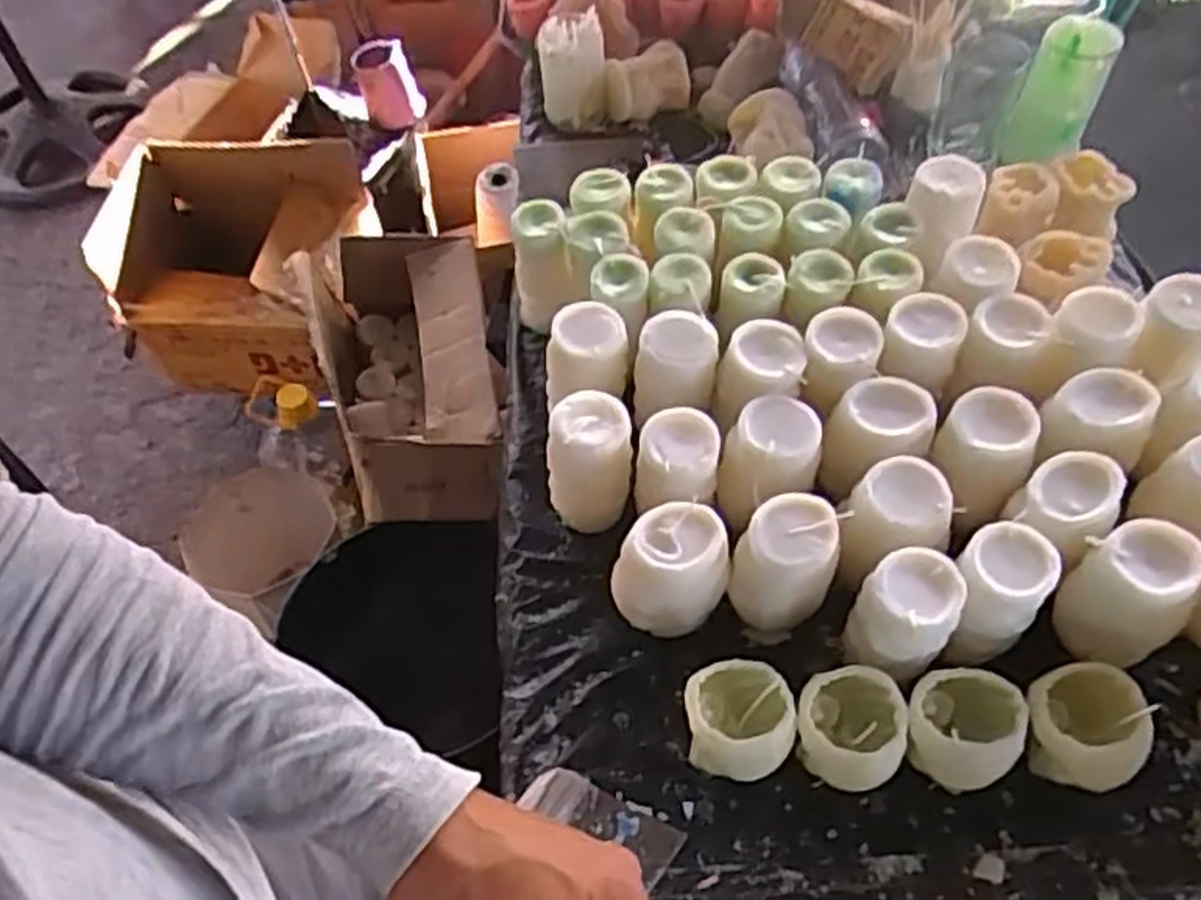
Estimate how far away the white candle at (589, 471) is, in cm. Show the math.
Endpoints: (589, 390), (589, 534)
Physical span ≈ 11.3 cm
Span in the image = 534 - 390 = 144 px
Focal length ≈ 940 px
Distance from the camera = focal length · physical span / span in the image = 940 · 11.3 / 144 = 73.8 cm
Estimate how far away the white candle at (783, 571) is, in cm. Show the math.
Endpoints: (784, 493), (784, 632)
Physical span ≈ 10.1 cm
Span in the image = 632 - 493 = 139 px
Distance from the camera = focal length · physical span / span in the image = 940 · 10.1 / 139 = 68.3 cm
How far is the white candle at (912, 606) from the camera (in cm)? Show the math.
Endpoints: (937, 551), (883, 671)
Physical span ≈ 9.1 cm
Span in the image = √((937 - 883)² + (671 - 551)²) = 132 px
Distance from the camera = focal length · physical span / span in the image = 940 · 9.1 / 132 = 64.8 cm
